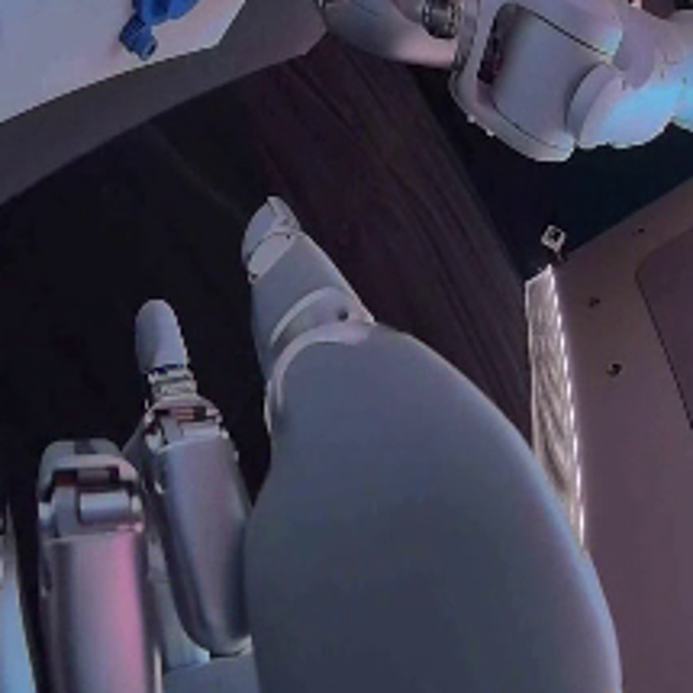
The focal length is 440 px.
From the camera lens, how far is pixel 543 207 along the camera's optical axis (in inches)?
112.79

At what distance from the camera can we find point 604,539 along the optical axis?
4.979 feet

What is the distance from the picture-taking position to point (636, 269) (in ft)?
8.011

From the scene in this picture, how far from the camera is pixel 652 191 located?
2.782 metres

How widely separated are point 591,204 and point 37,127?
3.350 meters

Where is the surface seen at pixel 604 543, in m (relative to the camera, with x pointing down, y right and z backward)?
(0.590, 1.045, -1.513)

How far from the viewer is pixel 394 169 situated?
1.855 m

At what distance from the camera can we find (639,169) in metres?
2.743

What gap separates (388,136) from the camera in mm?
1930

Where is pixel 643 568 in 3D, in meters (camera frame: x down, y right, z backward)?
(0.620, 1.131, -1.350)

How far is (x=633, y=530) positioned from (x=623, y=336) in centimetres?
99.4

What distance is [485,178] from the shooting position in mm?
2803

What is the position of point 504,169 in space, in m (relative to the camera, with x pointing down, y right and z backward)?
(-0.954, 1.072, -2.788)

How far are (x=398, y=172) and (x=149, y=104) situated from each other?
160.9 centimetres

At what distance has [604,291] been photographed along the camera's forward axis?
8.187 ft
